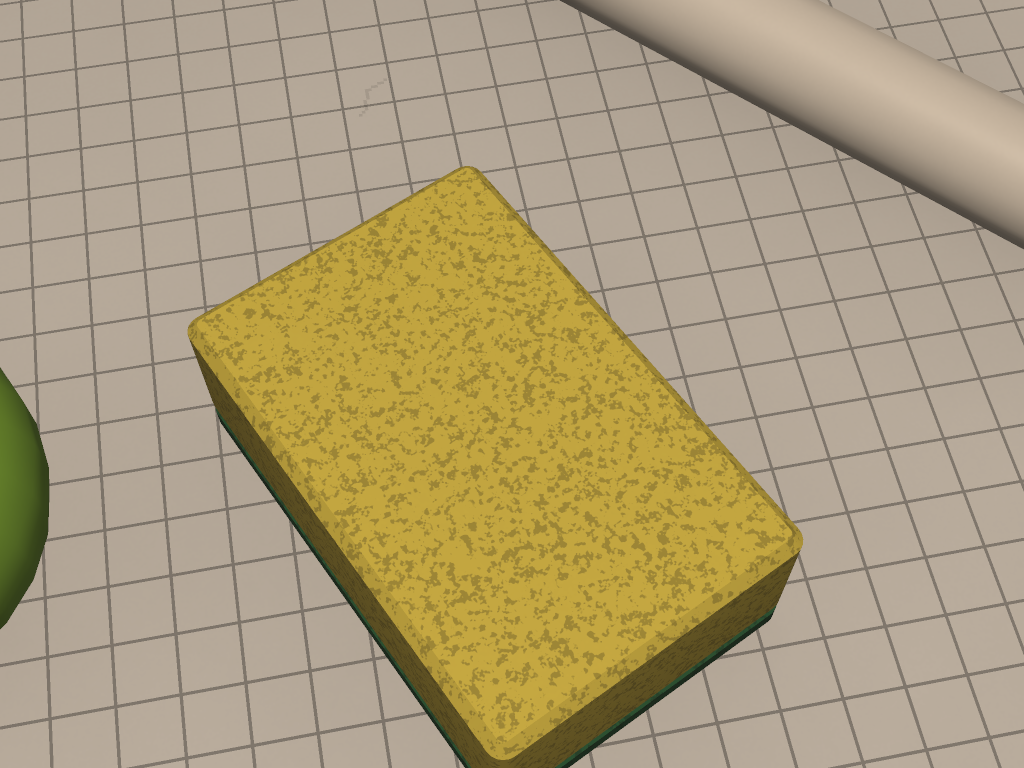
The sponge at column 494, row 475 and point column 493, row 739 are 0.043 m apart.
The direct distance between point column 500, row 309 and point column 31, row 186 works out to 0.116 m.
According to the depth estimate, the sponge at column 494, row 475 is 0.238 m from the camera.
